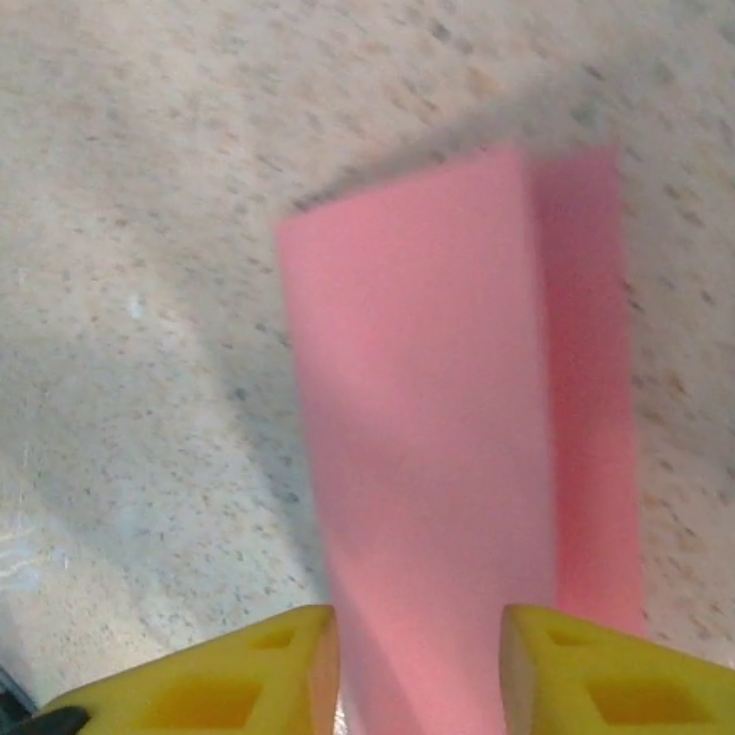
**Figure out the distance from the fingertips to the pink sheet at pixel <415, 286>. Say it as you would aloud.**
nine centimetres

